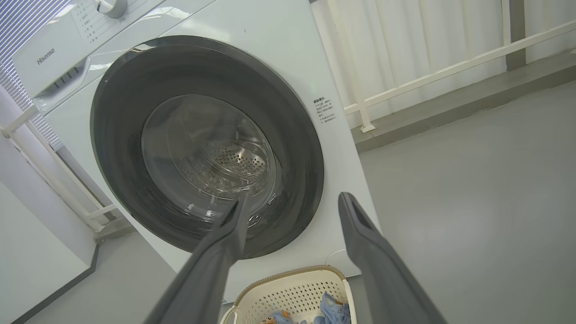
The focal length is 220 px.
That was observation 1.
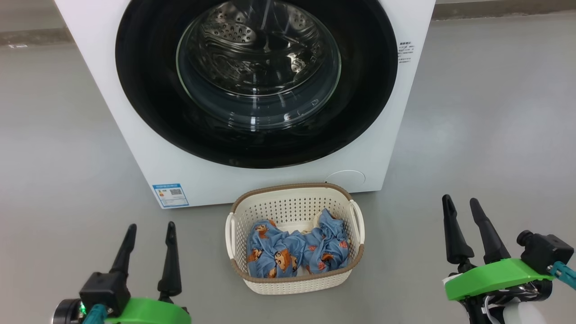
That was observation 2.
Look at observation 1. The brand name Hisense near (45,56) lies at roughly 403 millimetres from the camera.
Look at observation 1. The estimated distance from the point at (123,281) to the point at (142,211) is 853 millimetres.
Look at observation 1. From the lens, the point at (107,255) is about 1410 millimetres away.
